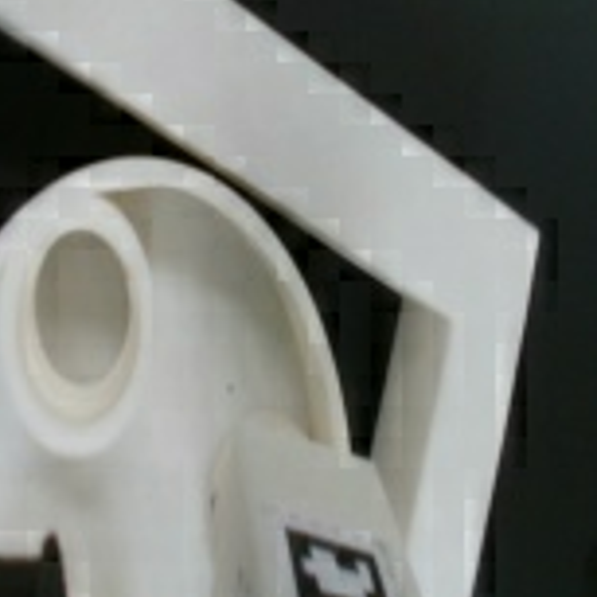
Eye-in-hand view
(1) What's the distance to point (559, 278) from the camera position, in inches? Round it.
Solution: 8 inches
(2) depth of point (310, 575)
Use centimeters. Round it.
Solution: 12 centimeters
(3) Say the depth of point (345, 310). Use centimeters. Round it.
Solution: 18 centimeters
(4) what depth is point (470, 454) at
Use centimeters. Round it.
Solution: 16 centimeters
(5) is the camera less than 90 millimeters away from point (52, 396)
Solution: No
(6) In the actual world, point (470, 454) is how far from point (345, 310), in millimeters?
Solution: 42 millimeters
